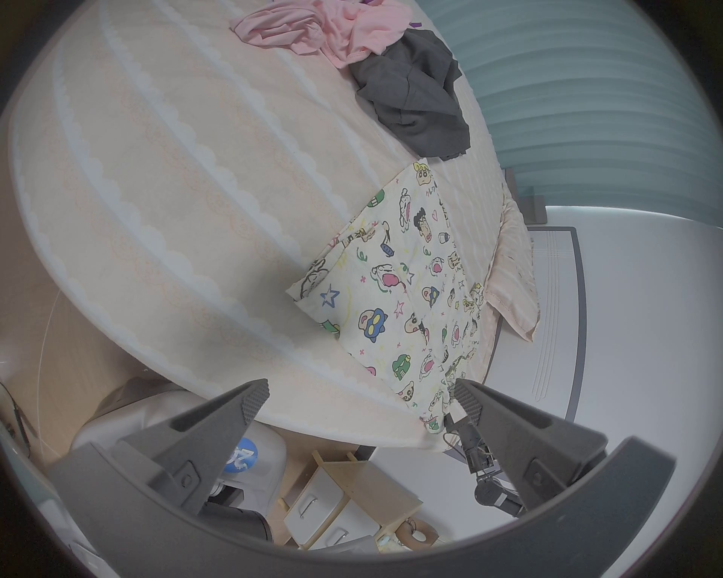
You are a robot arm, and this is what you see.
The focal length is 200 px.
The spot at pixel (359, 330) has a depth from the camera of 9.2 inches.
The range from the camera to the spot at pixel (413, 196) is 11.5 inches.
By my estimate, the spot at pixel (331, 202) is 8.1 inches from the camera.
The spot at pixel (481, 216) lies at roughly 22.2 inches from the camera.
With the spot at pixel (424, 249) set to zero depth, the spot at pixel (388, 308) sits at -2.8 inches.
